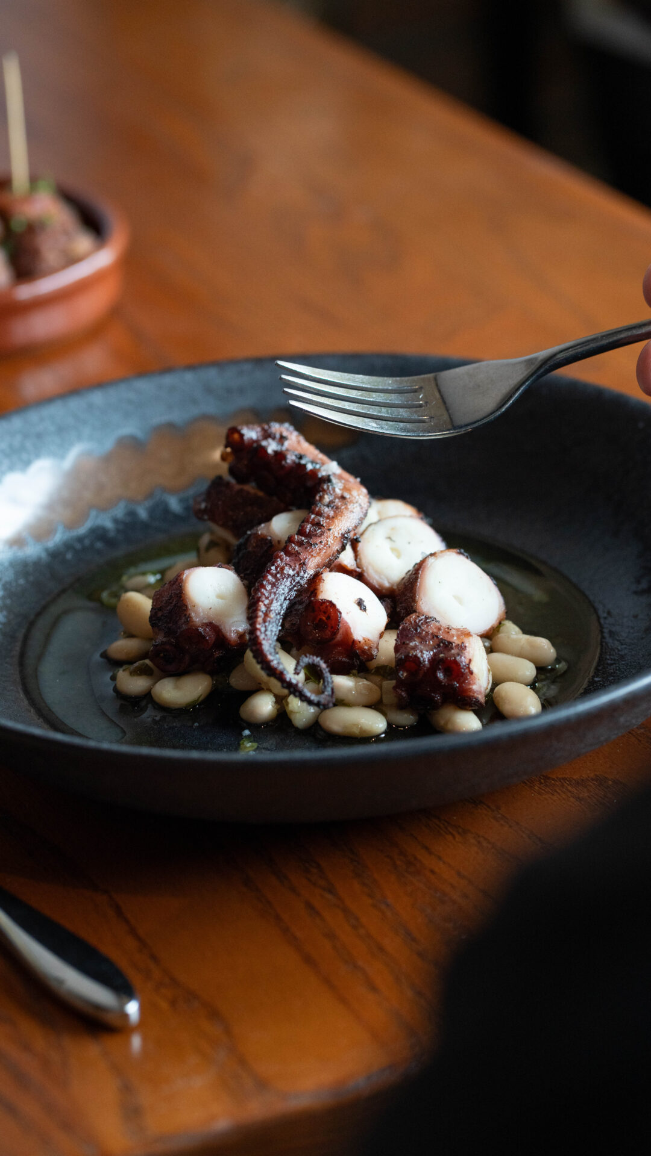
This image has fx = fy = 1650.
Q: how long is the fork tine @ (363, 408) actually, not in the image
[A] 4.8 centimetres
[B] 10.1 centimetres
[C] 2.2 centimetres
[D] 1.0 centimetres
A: A
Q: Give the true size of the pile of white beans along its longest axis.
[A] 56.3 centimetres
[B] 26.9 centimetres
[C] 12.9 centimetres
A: C
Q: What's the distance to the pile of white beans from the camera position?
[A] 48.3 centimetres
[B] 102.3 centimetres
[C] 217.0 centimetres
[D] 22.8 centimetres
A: A
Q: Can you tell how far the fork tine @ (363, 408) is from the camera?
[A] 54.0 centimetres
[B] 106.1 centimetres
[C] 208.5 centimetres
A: A
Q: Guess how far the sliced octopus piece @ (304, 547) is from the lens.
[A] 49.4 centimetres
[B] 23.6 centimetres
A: A
